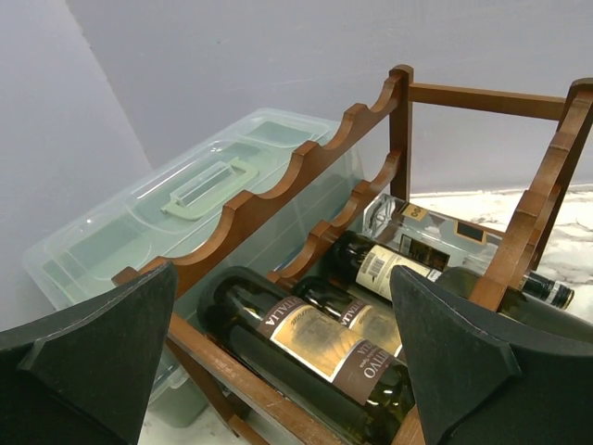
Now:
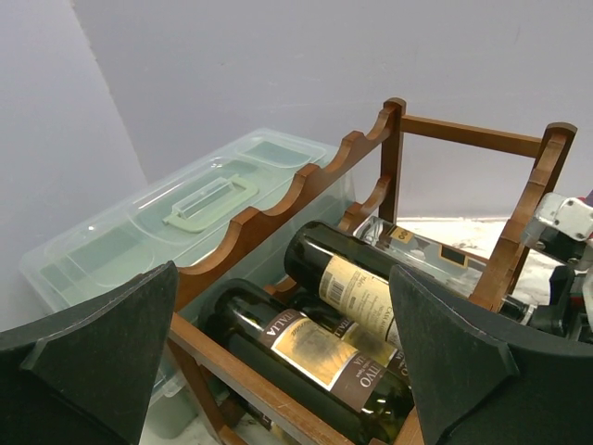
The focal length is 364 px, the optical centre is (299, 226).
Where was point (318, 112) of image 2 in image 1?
[321, 87]
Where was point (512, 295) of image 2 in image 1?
[536, 271]
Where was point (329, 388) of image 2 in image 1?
[331, 380]
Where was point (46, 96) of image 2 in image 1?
[39, 88]
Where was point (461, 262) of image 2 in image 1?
[479, 239]
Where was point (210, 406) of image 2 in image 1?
[217, 397]
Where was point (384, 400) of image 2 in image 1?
[391, 391]
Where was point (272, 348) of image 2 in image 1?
[271, 338]
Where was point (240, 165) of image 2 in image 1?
[240, 148]
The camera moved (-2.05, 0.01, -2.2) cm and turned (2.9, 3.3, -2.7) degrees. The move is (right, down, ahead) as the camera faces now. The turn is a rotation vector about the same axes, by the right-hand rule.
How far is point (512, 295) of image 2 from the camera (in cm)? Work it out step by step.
Same point in image 1: (536, 271)
Lens distortion: small
With the camera's turn undone = (536, 271) rotated by (-2.9, -3.3, 2.7) degrees = (506, 298)
Shift in x = 506 − 512 = -6 px, too small to triangulate
Depth by eye ≈ 55.7 cm
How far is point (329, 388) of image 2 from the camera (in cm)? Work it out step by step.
Same point in image 1: (331, 380)
Lens distortion: small
With the camera's turn undone = (331, 380) rotated by (-2.9, -3.3, 2.7) degrees = (303, 403)
Shift in x = 303 − 329 = -26 px
Pixels from centre = 303 − 299 = 4 px
Depth = (focal length × move right − pixels from centre × move ahead) / shift = (364 × (-2.05) − 4 × (-2.2)) / (-26) = (-746.2 − (-8.8)) / (-26) = -737.4 / (-26) = 28.4 cm
